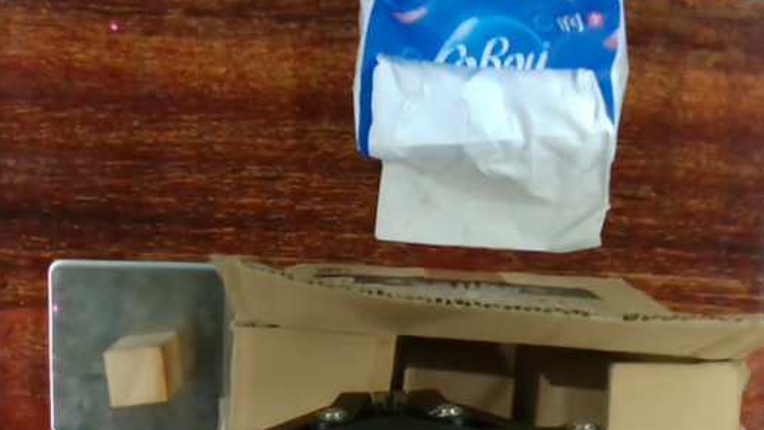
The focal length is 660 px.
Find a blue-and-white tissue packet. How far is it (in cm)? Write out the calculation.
Location: (494, 64)
Edge pixels: (354, 105), (616, 122)
Apparent span = sqrt((616 - 354)^2 + (122 - 105)^2) = 263 px
Real span: about 14.1 cm
Distance from the camera = focal length * real span / apparent span = 660 * 14.1 / 263 = 35.4 cm
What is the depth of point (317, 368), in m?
0.259
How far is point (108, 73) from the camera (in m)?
0.391
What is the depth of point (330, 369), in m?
0.258
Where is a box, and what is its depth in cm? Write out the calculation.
Location: (611, 370)
Edge pixels: (233, 334), (739, 399)
Apparent span = sqrt((739 - 233)^2 + (399 - 334)^2) = 510 px
Real span: about 20.7 cm
Distance from the camera = focal length * real span / apparent span = 660 * 20.7 / 510 = 26.8 cm
